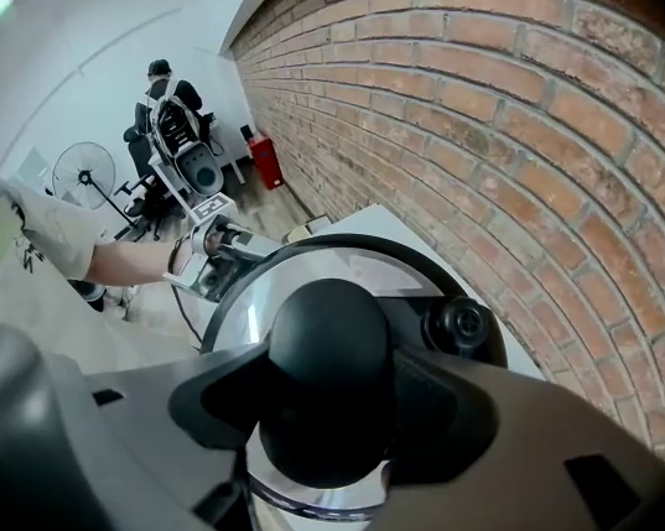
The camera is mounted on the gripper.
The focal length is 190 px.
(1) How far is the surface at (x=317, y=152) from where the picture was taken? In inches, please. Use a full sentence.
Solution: From the lens, the surface at (x=317, y=152) is about 31.4 in away.
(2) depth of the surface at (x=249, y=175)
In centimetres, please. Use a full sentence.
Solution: In this image, the depth of the surface at (x=249, y=175) is roughly 209.4 cm.
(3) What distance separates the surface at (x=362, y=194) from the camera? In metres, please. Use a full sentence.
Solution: The surface at (x=362, y=194) has a depth from the camera of 0.659 m.
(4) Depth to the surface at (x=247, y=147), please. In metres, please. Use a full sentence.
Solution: The distance from the camera to the surface at (x=247, y=147) is 2.090 m.
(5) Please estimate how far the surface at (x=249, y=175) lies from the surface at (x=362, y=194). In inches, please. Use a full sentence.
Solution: The actual distance between the surface at (x=249, y=175) and the surface at (x=362, y=194) is close to 80.3 in.
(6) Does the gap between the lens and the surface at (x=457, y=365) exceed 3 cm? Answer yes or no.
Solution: yes
